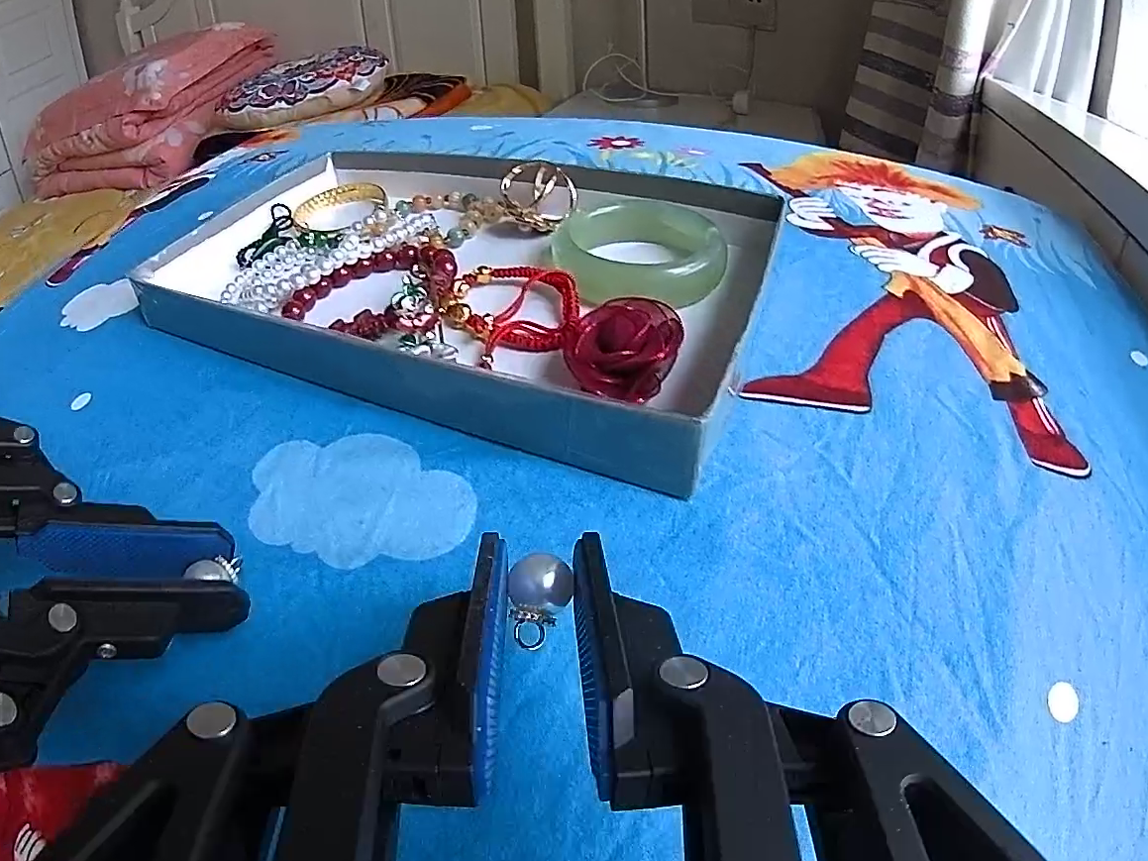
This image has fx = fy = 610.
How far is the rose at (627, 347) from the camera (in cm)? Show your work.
True size ≈ 3.8 cm
Opposite edges: (569, 331), (675, 361)
Size in the image = √((675 - 569)² + (361 - 331)²) = 110 px
Distance from the camera = focal length × true size / size in the image = 610 × 3.8 / 110 = 21.1 cm
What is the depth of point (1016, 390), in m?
0.197
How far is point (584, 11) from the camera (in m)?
1.101
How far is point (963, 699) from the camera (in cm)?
11.5
